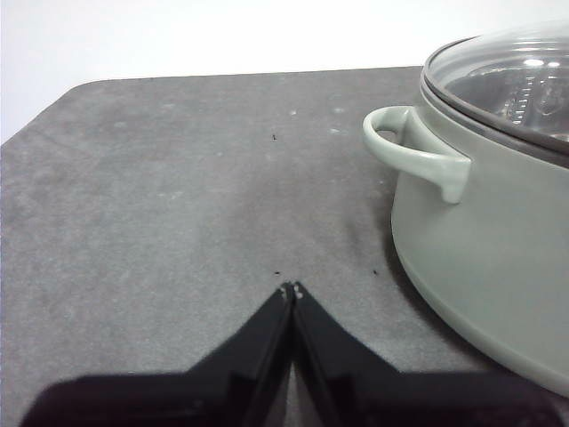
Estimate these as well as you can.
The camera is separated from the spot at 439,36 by 28.3 in.
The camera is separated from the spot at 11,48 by 26.7 in.
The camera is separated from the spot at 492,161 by 7.0 in.
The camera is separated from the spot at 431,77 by 9.1 in.
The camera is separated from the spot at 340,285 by 11.5 in.
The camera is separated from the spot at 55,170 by 17.6 in.
